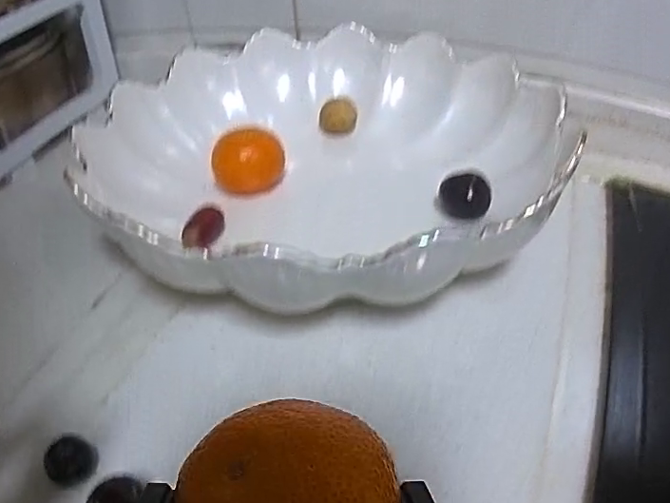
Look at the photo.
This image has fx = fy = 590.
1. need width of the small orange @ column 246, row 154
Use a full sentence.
For the small orange @ column 246, row 154, the width is 4.4 cm.
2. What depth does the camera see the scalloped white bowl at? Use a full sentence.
The scalloped white bowl appears at a camera distance of 32.5 cm.
